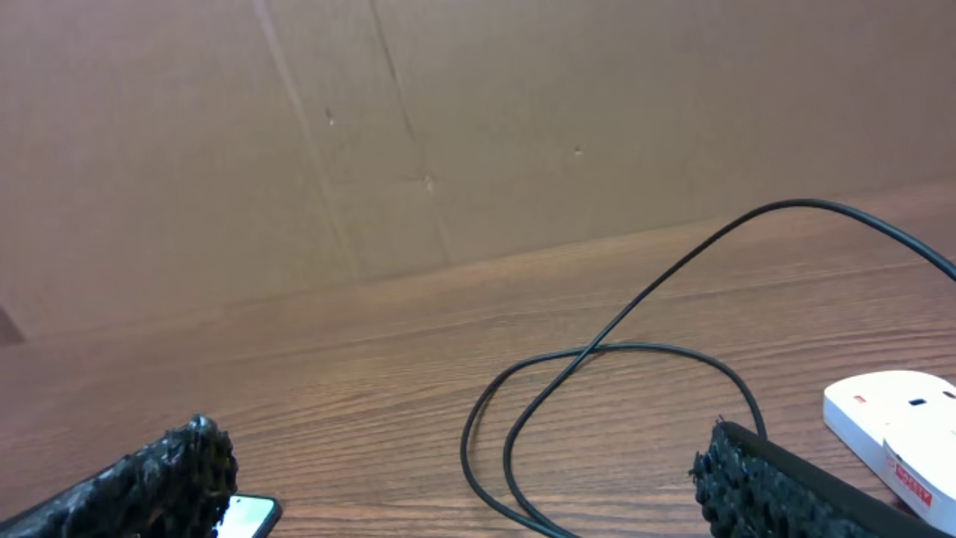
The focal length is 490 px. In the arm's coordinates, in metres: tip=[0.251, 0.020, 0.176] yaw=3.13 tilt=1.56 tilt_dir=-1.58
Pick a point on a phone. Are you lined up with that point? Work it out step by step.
Phone: at (254, 510)
Spot straight below the gripper: below the image
Gap right in the image ≈ -0.207 m
Gap up in the image ≈ 0.162 m
Image right, in the arm's axes = (cos(yaw), sin(yaw)) = (cos(3.13), sin(3.13)) = (-1.000, 0.012)
Image up, in the arm's axes = (-sin(yaw), cos(yaw)) = (-0.012, -1.000)
Move = gap right · image right + gap up · image up = -0.207 · (-1.000, 0.012) + 0.162 · (-0.012, -1.000) = (0.205, -0.164) m
Goal = tip + move = (0.251, 0.020) + (0.205, -0.164) = (0.456, -0.144) m
Distance to move = √(0.205² + (-0.164)²) = 0.263 m
Lined up (within 0.02 m)? 0.263 ≥ 0.02, so no
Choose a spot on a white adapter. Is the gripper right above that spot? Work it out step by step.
White adapter: at (888, 408)
Spot straight below the gripper: below the image
Gap right in the image ≈ 0.191 m
Gap up in the image ≈ 0.134 m
Image right, in the arm's axes = (cos(yaw), sin(yaw)) = (cos(3.13), sin(3.13)) = (-1.000, 0.012)
Image up, in the arm's axes = (-sin(yaw), cos(yaw)) = (-0.012, -1.000)
Move = gap right · image right + gap up · image up = 0.191 · (-1.000, 0.012) + 0.134 · (-0.012, -1.000) = (-0.193, -0.132) m
Goal = tip + move = (0.251, 0.020) + (-0.193, -0.132) = (0.058, -0.112) m
Distance to move = √((-0.193)² + (-0.132)²) = 0.234 m
Lined up (within 0.02 m)? 0.234 ≥ 0.02, so no
